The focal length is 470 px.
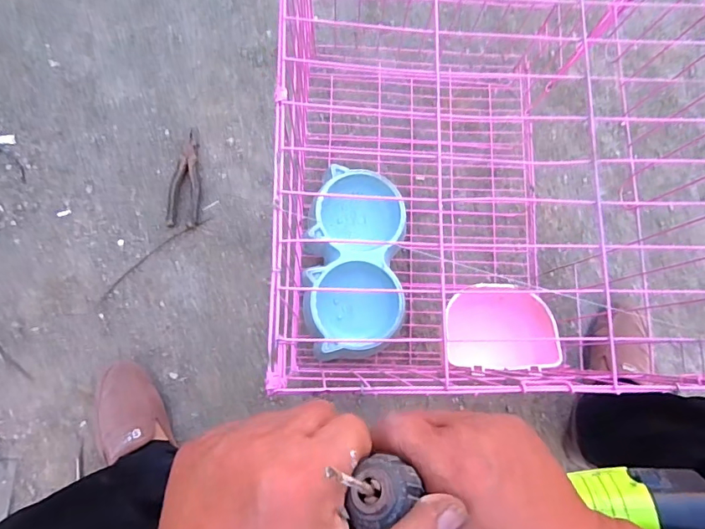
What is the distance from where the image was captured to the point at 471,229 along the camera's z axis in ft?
2.446

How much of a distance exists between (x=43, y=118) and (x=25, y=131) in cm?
3.5

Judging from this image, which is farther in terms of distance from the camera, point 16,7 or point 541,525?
point 16,7

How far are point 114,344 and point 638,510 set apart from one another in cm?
69.8

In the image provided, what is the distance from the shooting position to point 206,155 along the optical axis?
0.757 meters

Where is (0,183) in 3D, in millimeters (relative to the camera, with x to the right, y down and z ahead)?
(-553, -127, 732)

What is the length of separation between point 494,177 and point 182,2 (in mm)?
602

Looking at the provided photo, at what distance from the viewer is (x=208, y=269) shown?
73.5cm

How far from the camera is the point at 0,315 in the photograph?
715 millimetres

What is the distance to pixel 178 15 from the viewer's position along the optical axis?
788 millimetres

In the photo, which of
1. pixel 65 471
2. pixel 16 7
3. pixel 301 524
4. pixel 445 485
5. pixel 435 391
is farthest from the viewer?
pixel 16 7

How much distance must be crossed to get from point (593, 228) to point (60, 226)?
33.08 inches

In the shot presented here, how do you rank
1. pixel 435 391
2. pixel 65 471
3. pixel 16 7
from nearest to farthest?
pixel 435 391 < pixel 65 471 < pixel 16 7

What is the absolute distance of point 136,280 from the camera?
730 mm

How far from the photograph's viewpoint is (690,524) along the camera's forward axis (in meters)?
0.246

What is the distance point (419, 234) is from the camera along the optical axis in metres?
0.743

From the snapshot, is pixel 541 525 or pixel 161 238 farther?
pixel 161 238

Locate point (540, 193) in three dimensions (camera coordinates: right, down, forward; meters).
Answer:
(0.317, -0.119, 0.787)

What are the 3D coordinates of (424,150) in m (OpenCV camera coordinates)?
(0.117, -0.187, 0.764)

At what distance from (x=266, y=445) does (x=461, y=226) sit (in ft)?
1.962

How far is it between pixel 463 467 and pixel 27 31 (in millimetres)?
933

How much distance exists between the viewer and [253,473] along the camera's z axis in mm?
202

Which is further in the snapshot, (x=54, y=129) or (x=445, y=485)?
(x=54, y=129)
